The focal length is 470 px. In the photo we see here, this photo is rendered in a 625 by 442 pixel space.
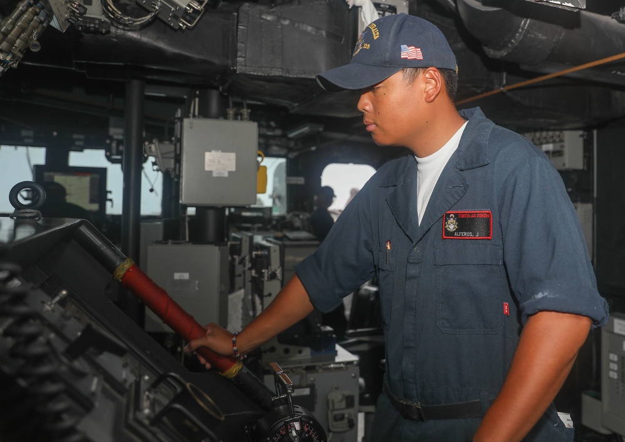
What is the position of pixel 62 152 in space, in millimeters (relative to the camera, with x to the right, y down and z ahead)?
(-3055, -839, 5711)

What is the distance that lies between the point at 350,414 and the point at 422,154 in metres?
1.71

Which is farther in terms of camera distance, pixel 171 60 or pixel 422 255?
pixel 171 60

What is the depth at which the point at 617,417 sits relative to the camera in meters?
3.11

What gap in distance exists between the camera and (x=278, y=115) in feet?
17.6

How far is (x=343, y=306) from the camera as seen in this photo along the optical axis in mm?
4668

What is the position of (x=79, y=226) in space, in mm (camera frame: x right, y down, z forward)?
(-530, 13, 1062)

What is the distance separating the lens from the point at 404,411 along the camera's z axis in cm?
118

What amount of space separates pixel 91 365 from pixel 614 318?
3.55 m

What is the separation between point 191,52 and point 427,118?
1.52m

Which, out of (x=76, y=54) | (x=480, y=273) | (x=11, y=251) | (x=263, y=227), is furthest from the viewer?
(x=263, y=227)

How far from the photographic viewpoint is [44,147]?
221 inches

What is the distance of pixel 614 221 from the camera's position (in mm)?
3709

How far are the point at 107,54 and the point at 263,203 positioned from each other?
478 centimetres

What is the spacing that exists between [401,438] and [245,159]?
1.92 meters

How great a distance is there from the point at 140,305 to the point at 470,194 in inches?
97.5

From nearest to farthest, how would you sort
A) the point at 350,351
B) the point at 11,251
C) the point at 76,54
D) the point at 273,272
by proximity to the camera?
the point at 11,251 < the point at 76,54 < the point at 273,272 < the point at 350,351

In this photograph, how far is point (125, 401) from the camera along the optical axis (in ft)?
2.12

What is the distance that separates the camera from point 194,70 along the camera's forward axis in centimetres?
242

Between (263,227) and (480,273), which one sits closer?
(480,273)

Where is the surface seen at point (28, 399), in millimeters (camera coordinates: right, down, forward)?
(-325, 204, 536)

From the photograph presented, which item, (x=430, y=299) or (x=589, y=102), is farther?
(x=589, y=102)

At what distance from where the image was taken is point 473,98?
9.98ft
